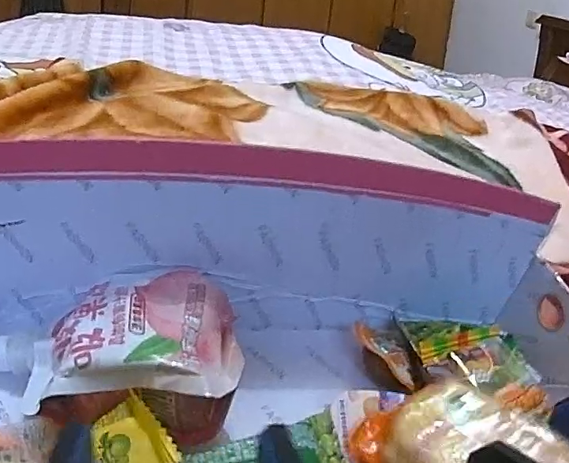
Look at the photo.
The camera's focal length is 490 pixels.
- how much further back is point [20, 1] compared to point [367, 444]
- Depth difference is 2.507 m.
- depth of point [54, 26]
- That's 0.798 m.
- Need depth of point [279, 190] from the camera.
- It's 0.190 m away.
